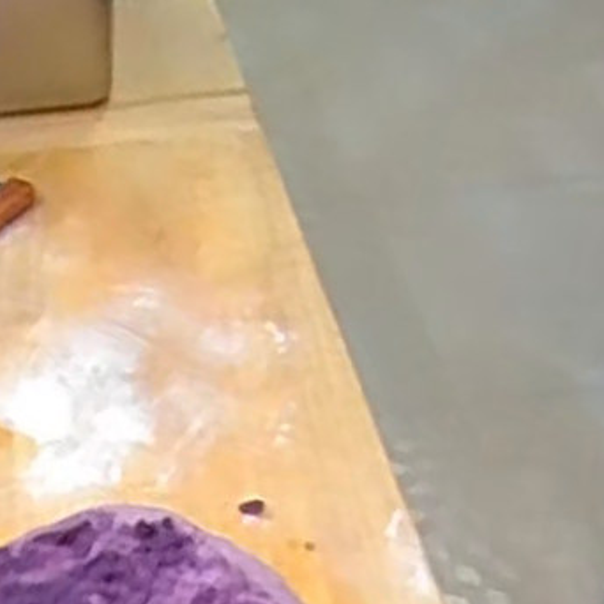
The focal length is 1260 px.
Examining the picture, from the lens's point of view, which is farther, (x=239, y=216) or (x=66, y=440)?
(x=239, y=216)

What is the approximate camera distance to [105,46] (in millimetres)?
1074

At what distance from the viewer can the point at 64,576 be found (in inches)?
26.96

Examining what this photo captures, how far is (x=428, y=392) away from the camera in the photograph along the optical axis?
196.4 centimetres

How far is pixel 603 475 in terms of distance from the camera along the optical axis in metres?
2.031

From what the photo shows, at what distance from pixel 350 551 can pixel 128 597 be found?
128 mm

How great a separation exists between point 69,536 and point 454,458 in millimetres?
1276

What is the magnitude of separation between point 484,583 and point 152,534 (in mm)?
1135

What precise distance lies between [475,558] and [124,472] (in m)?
1.127

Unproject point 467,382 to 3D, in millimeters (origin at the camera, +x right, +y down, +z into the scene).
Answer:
(251, 122, 1999)

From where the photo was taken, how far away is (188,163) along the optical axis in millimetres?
1029

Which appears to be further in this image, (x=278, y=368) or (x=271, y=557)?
(x=278, y=368)

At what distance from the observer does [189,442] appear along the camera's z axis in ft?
2.562

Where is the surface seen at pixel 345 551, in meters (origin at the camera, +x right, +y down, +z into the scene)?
(0.023, 0.138, 0.720)

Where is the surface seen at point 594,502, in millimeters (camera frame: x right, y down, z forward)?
(434, 298, 1982)

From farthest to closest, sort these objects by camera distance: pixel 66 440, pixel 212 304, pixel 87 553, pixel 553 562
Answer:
pixel 553 562, pixel 212 304, pixel 66 440, pixel 87 553

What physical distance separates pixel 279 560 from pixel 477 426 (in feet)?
4.265

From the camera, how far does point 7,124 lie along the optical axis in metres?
1.088

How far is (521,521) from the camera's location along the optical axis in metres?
1.890

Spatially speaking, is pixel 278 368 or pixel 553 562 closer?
pixel 278 368

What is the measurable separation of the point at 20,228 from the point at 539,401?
125.0 centimetres

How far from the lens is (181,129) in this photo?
1.073 meters

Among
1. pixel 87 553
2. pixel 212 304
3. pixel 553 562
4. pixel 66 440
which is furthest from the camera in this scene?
pixel 553 562
